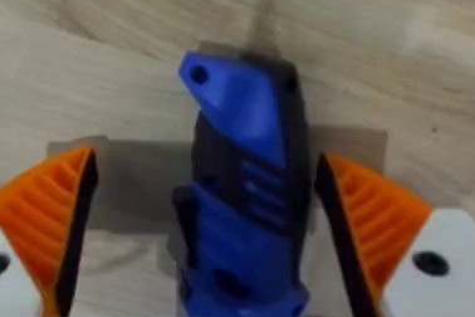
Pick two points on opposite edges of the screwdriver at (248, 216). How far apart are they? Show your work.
Real size ≈ 5.6 cm
Edge pixels: (177, 215), (306, 218)
Size in pixels = sqrt((306 - 177)^2 + (218 - 215)^2) = 129 px
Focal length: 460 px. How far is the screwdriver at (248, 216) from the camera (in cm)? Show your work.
Distance = focal length * real size / size in pixels = 460 * 5.6 / 129 = 20.0 cm
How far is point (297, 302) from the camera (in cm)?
19.9
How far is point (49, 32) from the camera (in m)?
0.194
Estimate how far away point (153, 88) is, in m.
0.200
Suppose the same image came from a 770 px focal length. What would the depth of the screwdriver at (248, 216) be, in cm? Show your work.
Distance = focal length * real size / size in pixels = 770 * 5.6 / 129 = 33.4 cm
